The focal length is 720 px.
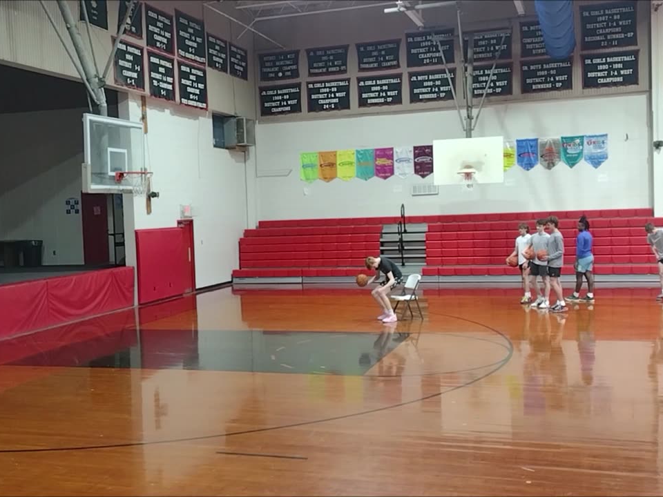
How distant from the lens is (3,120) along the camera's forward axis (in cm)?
2029

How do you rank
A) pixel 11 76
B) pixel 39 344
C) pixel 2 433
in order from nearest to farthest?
pixel 2 433, pixel 39 344, pixel 11 76

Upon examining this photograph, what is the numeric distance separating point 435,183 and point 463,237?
6.31ft

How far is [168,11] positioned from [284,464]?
1412cm

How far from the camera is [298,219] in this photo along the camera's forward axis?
72.5 feet

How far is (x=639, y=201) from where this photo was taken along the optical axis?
64.9 feet

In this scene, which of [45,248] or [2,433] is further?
[45,248]

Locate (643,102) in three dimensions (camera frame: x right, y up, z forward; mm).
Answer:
(8283, 3888, 19559)

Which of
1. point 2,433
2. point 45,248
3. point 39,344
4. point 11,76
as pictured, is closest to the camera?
point 2,433

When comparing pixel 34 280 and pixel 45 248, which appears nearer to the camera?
pixel 34 280

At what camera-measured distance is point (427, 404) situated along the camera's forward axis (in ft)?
22.8

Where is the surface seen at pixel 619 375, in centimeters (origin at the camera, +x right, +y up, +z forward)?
(304, -135, 776)

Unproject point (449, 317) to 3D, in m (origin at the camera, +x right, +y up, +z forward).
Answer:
(2.06, -1.21, 12.60)

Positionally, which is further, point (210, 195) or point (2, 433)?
point (210, 195)

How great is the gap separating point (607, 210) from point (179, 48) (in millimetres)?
12115

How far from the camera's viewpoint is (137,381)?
8.31m

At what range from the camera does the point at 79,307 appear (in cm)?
1364

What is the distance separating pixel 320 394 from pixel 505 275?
1147cm

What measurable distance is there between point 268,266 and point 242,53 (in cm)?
629

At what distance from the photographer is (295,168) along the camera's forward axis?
22.0m

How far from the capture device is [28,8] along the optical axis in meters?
12.4

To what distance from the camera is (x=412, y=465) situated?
206 inches

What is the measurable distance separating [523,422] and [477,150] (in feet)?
42.9
